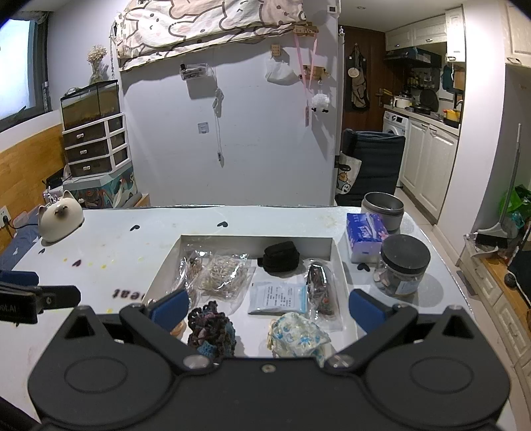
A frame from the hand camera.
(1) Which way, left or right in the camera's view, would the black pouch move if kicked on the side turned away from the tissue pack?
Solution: Right.
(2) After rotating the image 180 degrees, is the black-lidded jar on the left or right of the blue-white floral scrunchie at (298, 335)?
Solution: Left.
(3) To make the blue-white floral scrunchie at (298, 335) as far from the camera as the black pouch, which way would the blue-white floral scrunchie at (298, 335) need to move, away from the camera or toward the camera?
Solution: Away from the camera.
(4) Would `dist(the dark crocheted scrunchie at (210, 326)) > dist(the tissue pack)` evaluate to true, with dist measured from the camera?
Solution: No.
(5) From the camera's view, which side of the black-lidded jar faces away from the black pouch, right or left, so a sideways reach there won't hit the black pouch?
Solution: Right.
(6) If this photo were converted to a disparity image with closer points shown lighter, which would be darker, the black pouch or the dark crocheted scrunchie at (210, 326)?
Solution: The black pouch.
